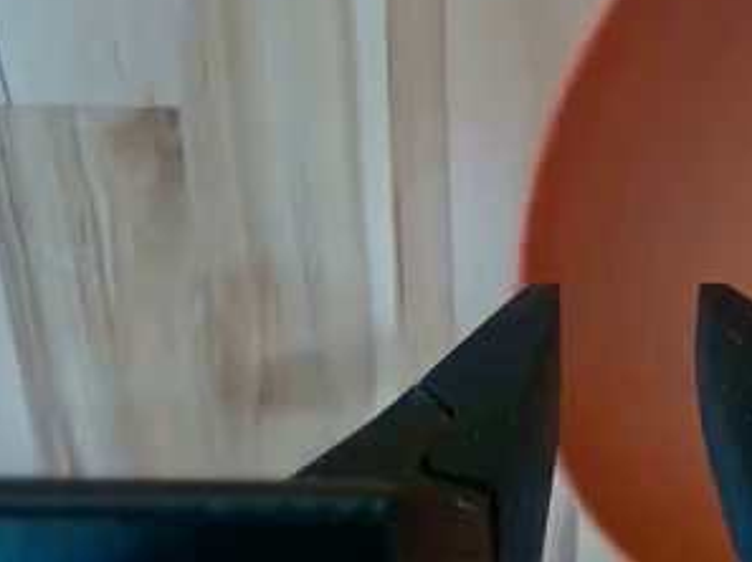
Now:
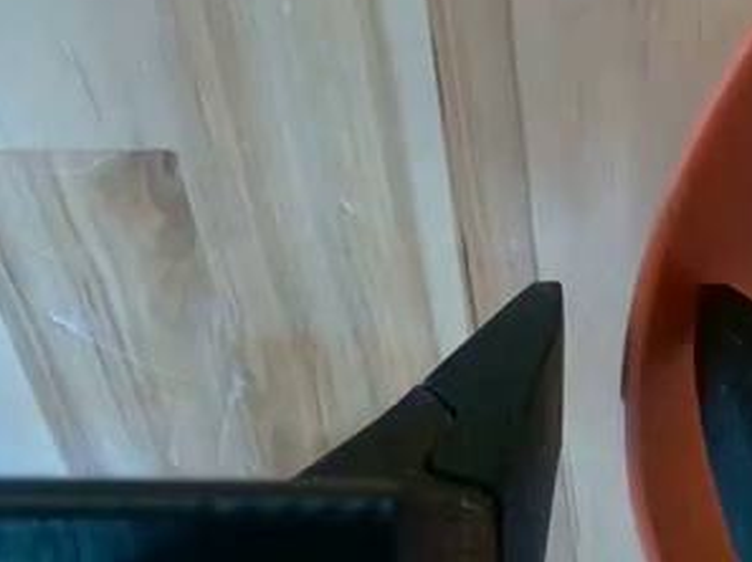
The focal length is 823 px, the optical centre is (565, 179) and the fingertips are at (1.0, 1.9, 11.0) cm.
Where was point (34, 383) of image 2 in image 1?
[11, 307]
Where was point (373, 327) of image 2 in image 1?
[319, 256]
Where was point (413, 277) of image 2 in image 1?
[354, 209]
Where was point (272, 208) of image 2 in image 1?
[250, 160]
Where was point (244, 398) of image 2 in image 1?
[203, 321]
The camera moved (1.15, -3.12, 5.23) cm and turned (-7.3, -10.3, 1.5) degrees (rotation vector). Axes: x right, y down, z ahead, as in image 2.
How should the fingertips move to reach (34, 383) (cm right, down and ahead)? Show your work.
Same point in image 1: (11, 307)
Lens distortion: small
Without the rotation = (11, 307) rotated by (7.3, 10.3, -1.5) degrees = (211, 205)
Shift in y = 205 − 383 = -178 px
Pixels from centre = 205 − 179 = 26 px
Depth = (focal length × move down − pixels from centre × move ahead) ÷ shift = (823 × (-3.12) − 26 × 5.23) ÷ (-178) = (-2567.76 − 135.98) ÷ (-178) = -2703.74 ÷ (-178) = 15.2 cm
Right of the camera = (x − centre x) × depth ÷ focal length = (34 − 565) × 15.2 ÷ 823 = -9.8 cm
Down from the camera = (y − centre y) × depth ÷ focal length = (383 − 179) × 15.2 ÷ 823 = 3.8 cm
Offset = (right, down, depth) − fingertips = (-9.8, 3.8, 15.2) − (1.0, 1.9, 11.0) = (-10.8, 1.9, 4.2) cm
Would closing now pinch that exact spot? no
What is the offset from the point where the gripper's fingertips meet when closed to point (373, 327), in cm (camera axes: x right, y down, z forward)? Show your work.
Same point in image 1: (319, 256)
Lens distortion: small
Without the rotation = (319, 256) rotated by (7.3, 10.3, -1.5) degrees = (475, 154)
Shift in y = 154 − 327 = -173 px
Pixels from centre = 154 − 179 = -25 px
Depth = (focal length × move down − pixels from centre × move ahead) ÷ shift = (823 × (-3.12) − (-25) × 5.23) ÷ (-173) = (-2567.76 − (-130.75)) ÷ (-173) = -2437.01 ÷ (-173) = 14.1 cm
Right of the camera = (x − centre x) × depth ÷ focal length = (373 − 565) × 14.1 ÷ 823 = -3.3 cm
Down from the camera = (y − centre y) × depth ÷ focal length = (327 − 179) × 14.1 ÷ 823 = 2.5 cm
Offset = (right, down, depth) − fingertips = (-3.3, 2.5, 14.1) − (1.0, 1.9, 11.0) = (-4.3, 0.6, 3.1) cm
Would closing now pinch that exact spot? no
